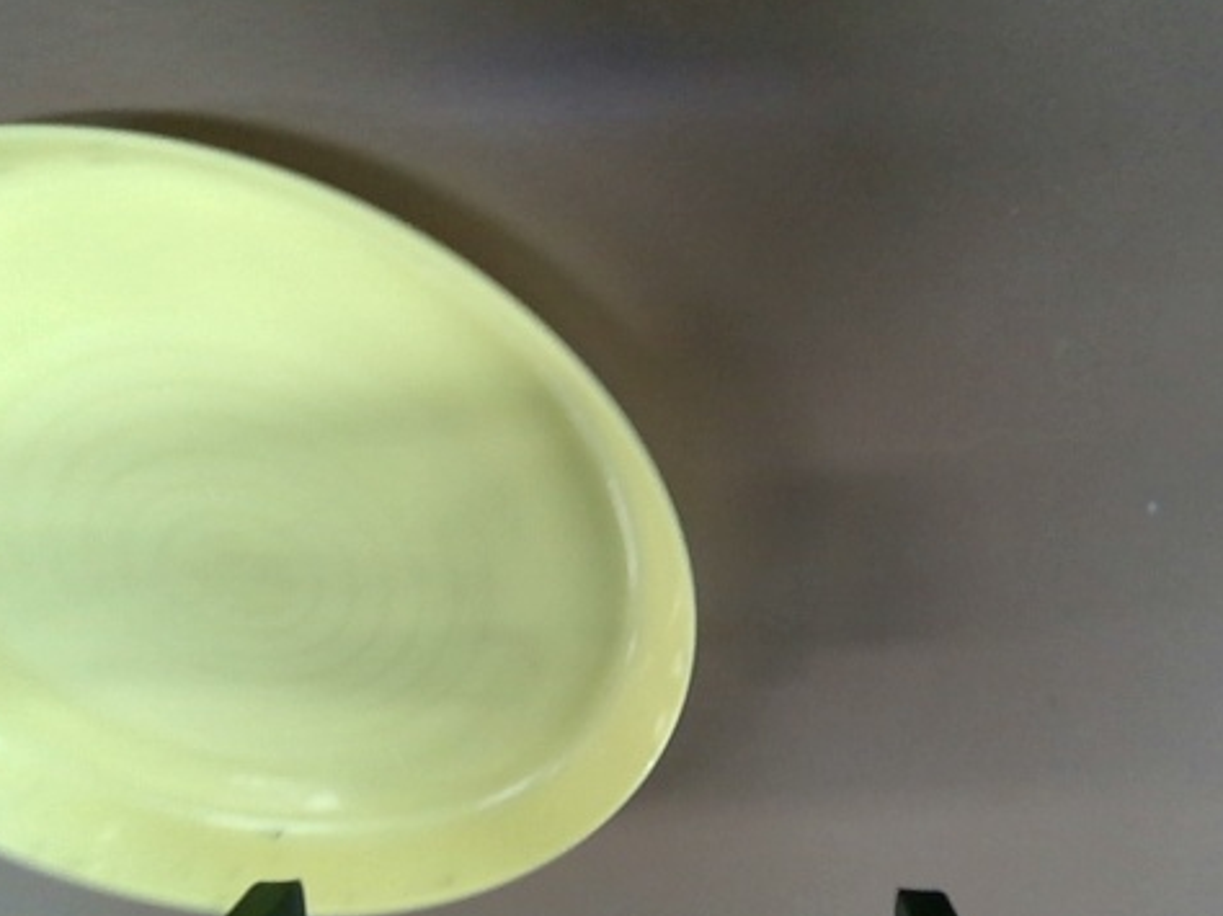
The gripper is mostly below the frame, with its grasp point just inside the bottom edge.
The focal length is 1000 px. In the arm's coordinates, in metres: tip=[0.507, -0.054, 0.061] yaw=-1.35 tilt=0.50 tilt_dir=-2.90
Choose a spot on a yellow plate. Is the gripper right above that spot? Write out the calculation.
Yellow plate: at (264, 561)
Where the gripper would land: (616, 674)
Offset right in the picture ≈ -0.070 m
Offset up in the picture ≈ 0.025 m
Picture right, in the arm's axes = (cos(yaw), sin(yaw)) = (cos(-1.35), sin(-1.35)) = (0.219, -0.976)
Picture up, in the arm's axes = (-sin(yaw), cos(yaw)) = (0.976, 0.219)
Move = offset right · picture right + offset up · picture up = -0.070 · (0.219, -0.976) + 0.025 · (0.976, 0.219) = (0.009, 0.074) m
Target = tip + move = (0.507, -0.054) + (0.009, 0.074) = (0.516, 0.020) m
Length of the move = √(0.009² + 0.074²) = 0.075 m
Lined up (within 0.02 m)? 0.075 ≥ 0.02, so no
